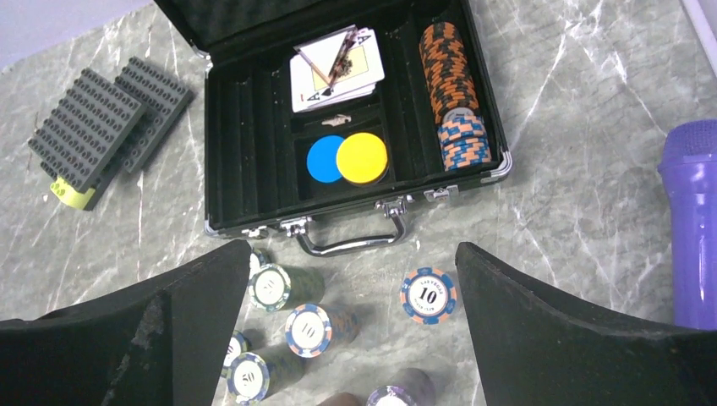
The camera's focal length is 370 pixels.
(1) Does the blue disc at (322, 167) appear on the left or right relative to the tool tip?
[A] right [B] left
Solution: B
(2) Is the case handle leftward or rightward of the gripper?
[A] right [B] left
Solution: A
(3) Could you estimate how far the case handle is from the camera?
[A] 18.3 cm [B] 10.5 cm [C] 6.0 cm [D] 32.0 cm
Solution: D
(4) How far is the yellow disc at (362, 156) from the end effector fingertips?
[A] 69.7 cm [B] 21.4 cm [C] 38.6 cm [D] 11.8 cm
Solution: B
(5) How much approach distance remains between the fingertips and the blue disc at (322, 167)?
[A] 18.6 cm [B] 36.9 cm
Solution: A
